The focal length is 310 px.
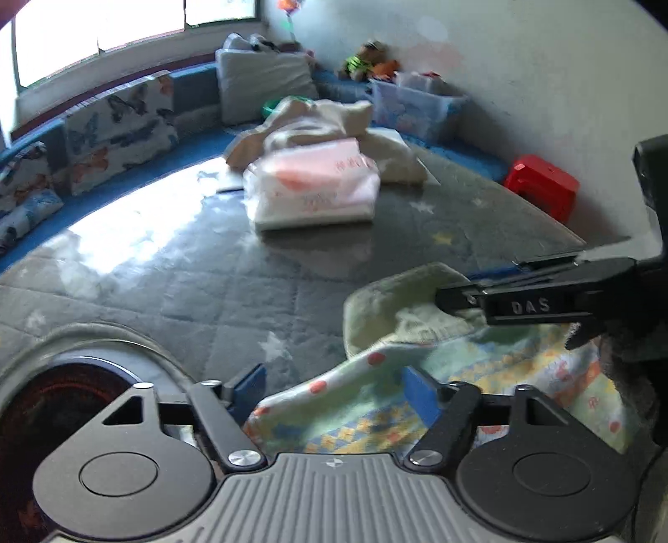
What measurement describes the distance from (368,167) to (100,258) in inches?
11.28

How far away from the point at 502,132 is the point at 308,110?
1.330 metres

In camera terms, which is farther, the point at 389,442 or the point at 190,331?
the point at 190,331

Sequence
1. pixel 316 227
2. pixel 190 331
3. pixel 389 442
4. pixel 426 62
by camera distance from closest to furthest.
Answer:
pixel 389 442
pixel 190 331
pixel 316 227
pixel 426 62

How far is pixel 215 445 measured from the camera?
6.4 cm

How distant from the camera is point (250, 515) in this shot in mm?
42

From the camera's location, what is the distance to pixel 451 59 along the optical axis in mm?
1219

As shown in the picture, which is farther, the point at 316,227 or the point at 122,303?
the point at 316,227

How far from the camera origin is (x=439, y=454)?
61 mm

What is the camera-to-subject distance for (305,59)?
1579mm

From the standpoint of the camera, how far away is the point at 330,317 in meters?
0.224

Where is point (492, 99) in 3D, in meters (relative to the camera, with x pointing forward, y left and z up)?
(1.196, -0.789, 0.986)

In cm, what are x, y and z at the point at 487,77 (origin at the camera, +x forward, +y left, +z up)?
(114.6, -76.1, 109.1)

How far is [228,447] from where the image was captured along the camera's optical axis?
64mm

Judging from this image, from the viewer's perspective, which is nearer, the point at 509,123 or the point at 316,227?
the point at 316,227

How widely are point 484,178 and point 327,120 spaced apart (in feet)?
0.853

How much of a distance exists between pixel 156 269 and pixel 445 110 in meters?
1.418

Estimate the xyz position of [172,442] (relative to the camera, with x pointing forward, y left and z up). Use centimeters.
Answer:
(6.0, 3.9, -3.5)

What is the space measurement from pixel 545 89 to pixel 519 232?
1.322 m

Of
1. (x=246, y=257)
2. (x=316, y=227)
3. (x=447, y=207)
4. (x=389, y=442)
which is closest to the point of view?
(x=389, y=442)

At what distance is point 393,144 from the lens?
0.398m

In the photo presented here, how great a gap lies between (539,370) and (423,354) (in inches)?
3.91

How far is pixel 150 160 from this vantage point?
3.854 ft
